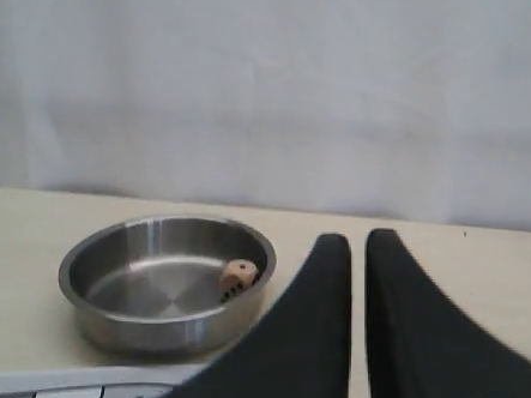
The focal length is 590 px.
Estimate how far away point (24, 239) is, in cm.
62.5
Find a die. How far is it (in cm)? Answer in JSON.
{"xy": [237, 275], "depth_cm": 53.0}
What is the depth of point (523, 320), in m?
0.55
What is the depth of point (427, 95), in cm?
68.4
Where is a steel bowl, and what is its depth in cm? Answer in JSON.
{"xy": [139, 281], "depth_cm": 55.8}
